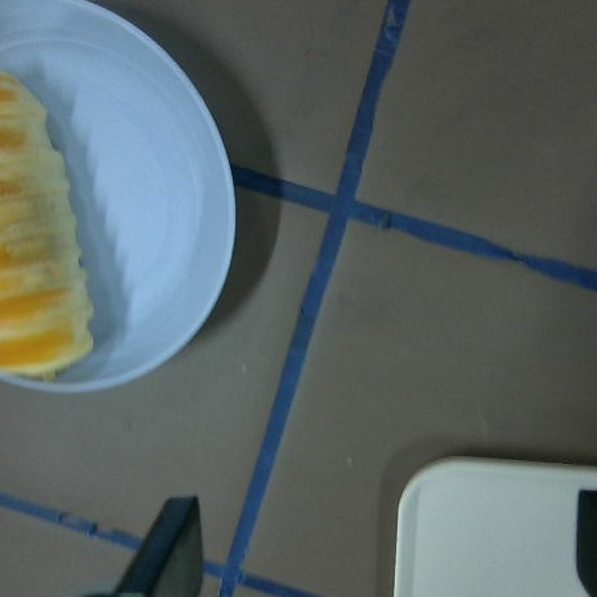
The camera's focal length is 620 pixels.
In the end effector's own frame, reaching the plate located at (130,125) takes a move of 0.120 m to the left, 0.121 m up and 0.173 m forward.
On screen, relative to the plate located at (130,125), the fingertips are lower.
